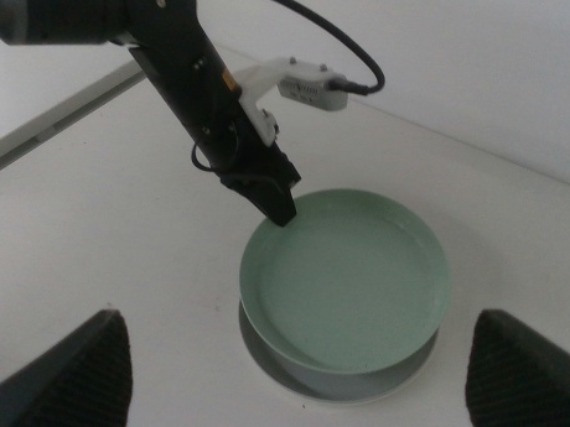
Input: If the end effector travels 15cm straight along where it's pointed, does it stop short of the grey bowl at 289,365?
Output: Yes
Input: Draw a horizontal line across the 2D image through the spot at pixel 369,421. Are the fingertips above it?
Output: Yes.
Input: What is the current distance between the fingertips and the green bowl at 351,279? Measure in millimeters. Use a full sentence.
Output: Measured at the fingertips, my distance to the green bowl at 351,279 is 399mm.
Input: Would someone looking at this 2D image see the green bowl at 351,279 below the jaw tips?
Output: No.
